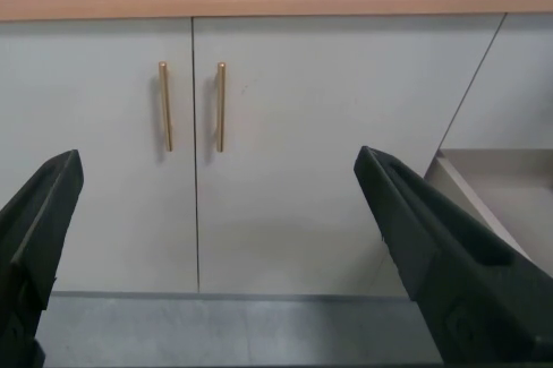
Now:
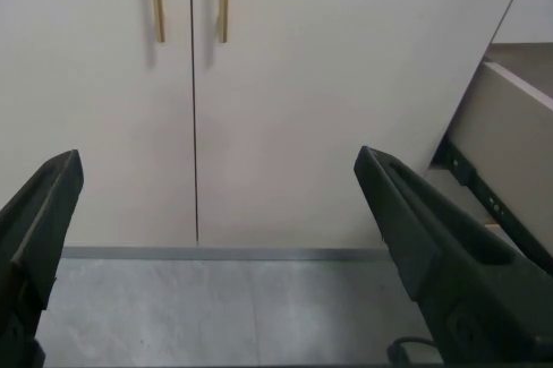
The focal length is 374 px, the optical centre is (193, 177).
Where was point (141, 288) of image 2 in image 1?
[148, 325]
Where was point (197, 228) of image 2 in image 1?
[198, 278]
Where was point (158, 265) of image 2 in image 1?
[163, 303]
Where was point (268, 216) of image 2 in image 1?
[259, 270]
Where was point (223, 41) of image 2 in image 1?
[220, 150]
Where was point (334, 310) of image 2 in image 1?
[319, 347]
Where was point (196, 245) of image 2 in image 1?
[197, 291]
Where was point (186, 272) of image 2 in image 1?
[188, 310]
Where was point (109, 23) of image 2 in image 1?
[126, 133]
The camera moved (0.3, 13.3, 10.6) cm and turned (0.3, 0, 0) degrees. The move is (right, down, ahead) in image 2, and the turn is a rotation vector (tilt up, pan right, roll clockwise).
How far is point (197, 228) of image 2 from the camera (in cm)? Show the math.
Same point in image 1: (198, 278)
Lens distortion: small
Without the rotation = (198, 278) rotated by (-0.3, 0, 0) degrees = (198, 280)
Shift in y = 280 - 228 = 52 px
Pixels from centre = 280 - 177 = 103 px
Depth = (focal length · move down - pixels from centre · move ahead) / shift = (374 · 13.3 - 103 · 10.6) / 52 = (4974.2 - 1091.8) / 52 = 3882.4 / 52 = 74.7 cm
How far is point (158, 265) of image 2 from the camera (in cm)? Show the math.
Same point in image 1: (163, 303)
Lens distortion: small
Without the rotation = (163, 303) rotated by (-0.3, 0, 0) degrees = (163, 305)
Shift in y = 305 - 265 = 40 px
Pixels from centre = 305 - 177 = 128 px
Depth = (focal length · move down - pixels from centre · move ahead) / shift = (374 · 13.3 - 128 · 10.6) / 40 = (4974.2 - 1356.8) / 40 = 3617.4 / 40 = 90.4 cm
